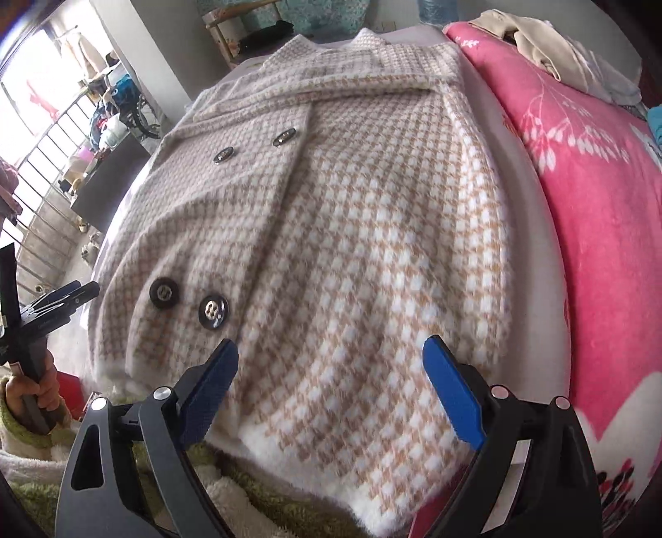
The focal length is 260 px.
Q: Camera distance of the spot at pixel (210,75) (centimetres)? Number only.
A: 120.7
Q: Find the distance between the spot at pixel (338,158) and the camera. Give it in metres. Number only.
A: 0.209
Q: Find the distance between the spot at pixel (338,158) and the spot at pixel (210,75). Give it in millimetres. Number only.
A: 1803
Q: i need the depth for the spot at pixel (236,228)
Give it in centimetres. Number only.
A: 19.2
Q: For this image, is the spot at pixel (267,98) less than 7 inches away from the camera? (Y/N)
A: N
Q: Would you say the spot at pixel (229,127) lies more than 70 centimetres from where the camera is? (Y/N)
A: N
